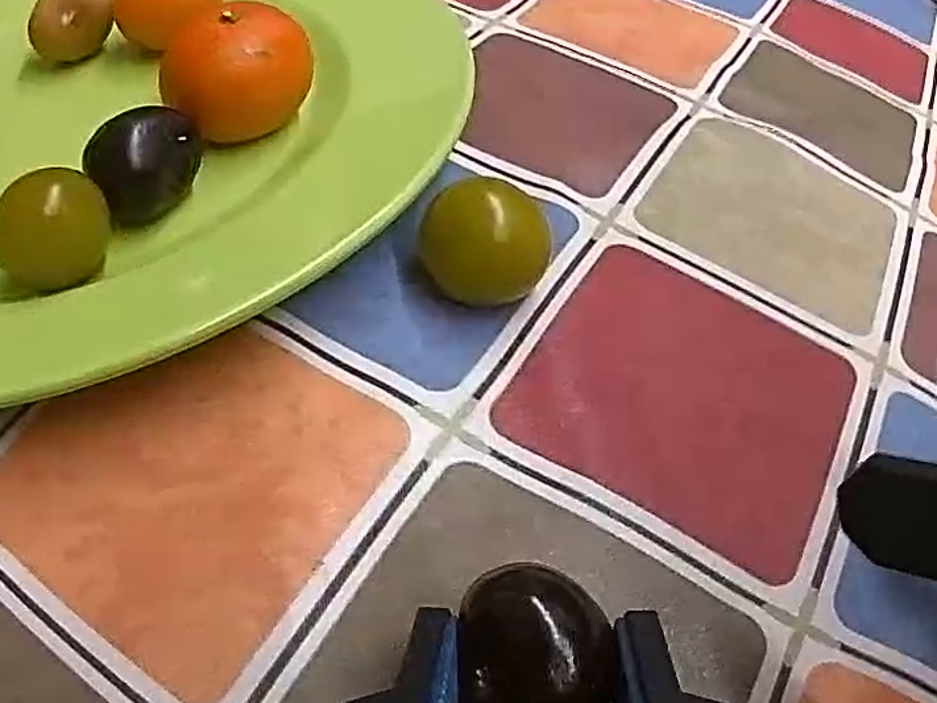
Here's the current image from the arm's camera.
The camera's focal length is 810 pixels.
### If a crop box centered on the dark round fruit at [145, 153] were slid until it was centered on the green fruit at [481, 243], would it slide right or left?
right

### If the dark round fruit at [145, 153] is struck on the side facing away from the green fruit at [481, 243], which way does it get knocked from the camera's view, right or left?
right

